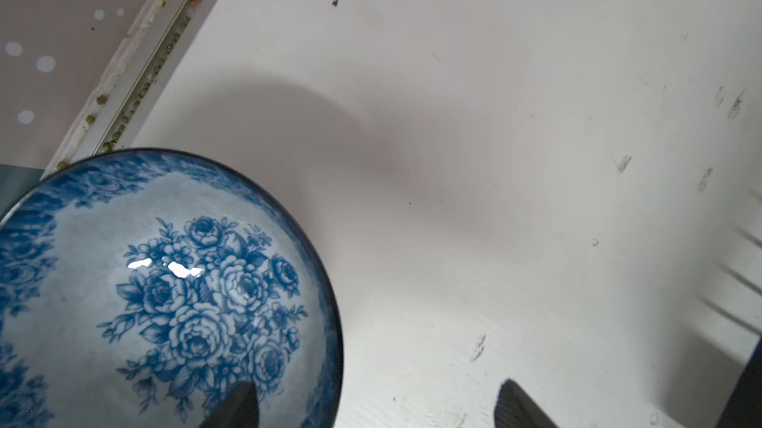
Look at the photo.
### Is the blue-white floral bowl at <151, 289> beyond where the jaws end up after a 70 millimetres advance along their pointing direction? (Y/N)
N

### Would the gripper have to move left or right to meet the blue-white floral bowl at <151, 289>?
left

